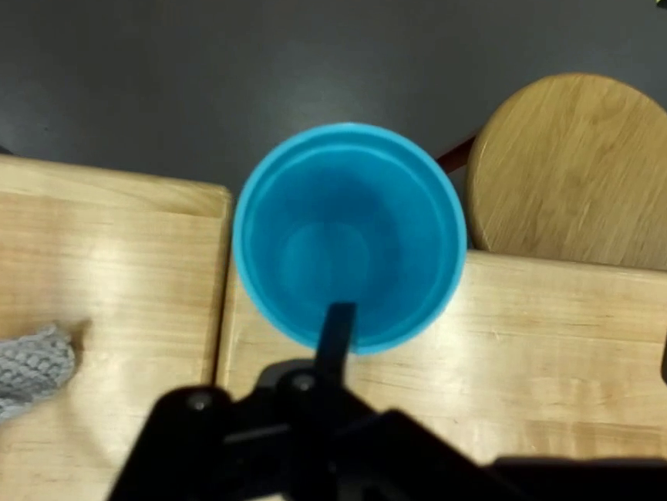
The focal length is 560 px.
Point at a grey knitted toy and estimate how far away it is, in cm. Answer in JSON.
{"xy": [21, 368], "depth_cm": 28.4}
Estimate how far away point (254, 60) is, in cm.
136.1
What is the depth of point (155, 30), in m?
1.321
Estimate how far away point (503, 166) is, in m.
0.701
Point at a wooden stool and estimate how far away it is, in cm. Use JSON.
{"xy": [583, 183], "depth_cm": 72.2}
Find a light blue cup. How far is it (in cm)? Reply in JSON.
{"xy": [350, 219], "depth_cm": 28.9}
